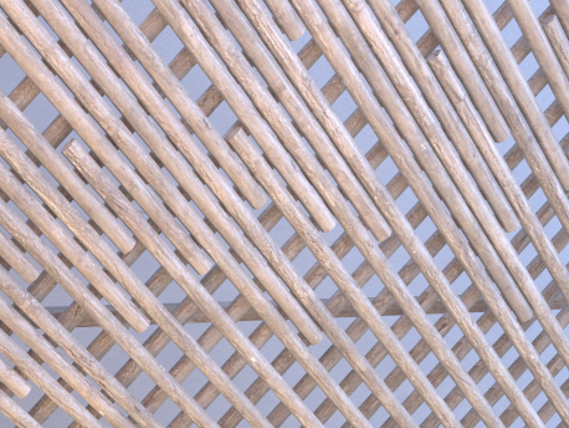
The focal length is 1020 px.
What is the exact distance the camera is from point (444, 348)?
7.33 ft

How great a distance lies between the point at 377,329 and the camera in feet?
7.08

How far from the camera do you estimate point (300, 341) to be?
2.08 m

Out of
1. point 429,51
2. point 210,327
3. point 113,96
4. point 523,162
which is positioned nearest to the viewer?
point 113,96

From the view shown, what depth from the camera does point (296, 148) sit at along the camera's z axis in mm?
2026

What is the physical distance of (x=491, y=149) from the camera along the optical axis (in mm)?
2228

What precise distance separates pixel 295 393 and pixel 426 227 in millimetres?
1631

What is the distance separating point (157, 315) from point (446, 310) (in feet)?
2.43

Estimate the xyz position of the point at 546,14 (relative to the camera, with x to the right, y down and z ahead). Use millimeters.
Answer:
(520, -366, 2333)

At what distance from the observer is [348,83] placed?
2.07 meters

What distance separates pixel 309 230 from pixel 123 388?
47cm

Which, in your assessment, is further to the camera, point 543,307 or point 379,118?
point 543,307

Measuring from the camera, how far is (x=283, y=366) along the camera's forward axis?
213 cm

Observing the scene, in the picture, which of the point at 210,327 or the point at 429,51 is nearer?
the point at 210,327

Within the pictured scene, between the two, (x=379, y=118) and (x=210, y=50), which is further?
(x=379, y=118)

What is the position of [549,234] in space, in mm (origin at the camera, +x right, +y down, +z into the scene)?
(924, 87, 3806)

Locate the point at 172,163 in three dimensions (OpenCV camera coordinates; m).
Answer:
(-0.20, -0.08, 1.92)

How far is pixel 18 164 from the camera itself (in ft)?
5.87

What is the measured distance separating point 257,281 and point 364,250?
0.72 ft

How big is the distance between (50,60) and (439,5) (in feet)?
2.45

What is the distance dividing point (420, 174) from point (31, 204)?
0.78m

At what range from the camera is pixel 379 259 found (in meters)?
2.13

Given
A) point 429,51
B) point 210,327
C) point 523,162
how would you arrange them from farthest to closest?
point 523,162 > point 429,51 > point 210,327
